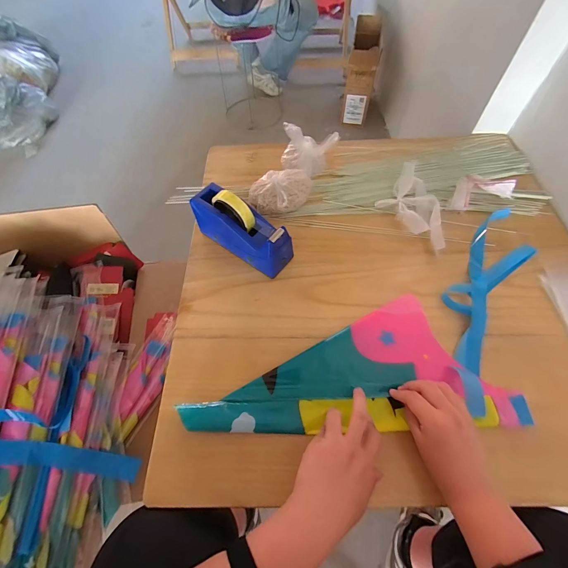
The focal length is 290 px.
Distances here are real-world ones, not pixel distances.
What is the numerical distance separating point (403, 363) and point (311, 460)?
21.6cm

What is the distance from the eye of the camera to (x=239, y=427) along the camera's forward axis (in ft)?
1.38

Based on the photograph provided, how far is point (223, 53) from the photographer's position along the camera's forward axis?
1523 millimetres

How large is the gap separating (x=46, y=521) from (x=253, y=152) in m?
0.89

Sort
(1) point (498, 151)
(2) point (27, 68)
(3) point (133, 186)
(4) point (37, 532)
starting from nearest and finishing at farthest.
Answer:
1. (4) point (37, 532)
2. (1) point (498, 151)
3. (3) point (133, 186)
4. (2) point (27, 68)

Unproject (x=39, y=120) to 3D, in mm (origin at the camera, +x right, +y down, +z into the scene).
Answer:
(-1444, -963, 1698)

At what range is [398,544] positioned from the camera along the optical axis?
0.67 metres

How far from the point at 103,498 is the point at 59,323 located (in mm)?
382

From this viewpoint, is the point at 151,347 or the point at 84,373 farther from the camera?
the point at 151,347

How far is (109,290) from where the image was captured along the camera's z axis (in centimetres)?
80.8

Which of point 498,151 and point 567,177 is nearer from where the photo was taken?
point 567,177

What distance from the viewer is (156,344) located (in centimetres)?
72.6

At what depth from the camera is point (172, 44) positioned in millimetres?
2062

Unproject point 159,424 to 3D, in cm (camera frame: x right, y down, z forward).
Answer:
(-19.0, 21.5, 43.9)

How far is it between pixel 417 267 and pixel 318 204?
251mm

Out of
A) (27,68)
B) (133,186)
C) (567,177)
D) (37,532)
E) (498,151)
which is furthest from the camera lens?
(27,68)

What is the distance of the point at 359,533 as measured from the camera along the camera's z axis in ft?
2.56

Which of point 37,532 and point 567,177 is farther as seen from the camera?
point 567,177

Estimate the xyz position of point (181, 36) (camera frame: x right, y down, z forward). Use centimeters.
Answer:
(-76.9, -186.2, 216.1)

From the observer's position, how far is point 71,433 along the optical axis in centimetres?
58.7

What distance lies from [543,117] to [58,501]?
1305 millimetres

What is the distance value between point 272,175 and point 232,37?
1.17 meters

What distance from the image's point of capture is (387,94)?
5.730 ft
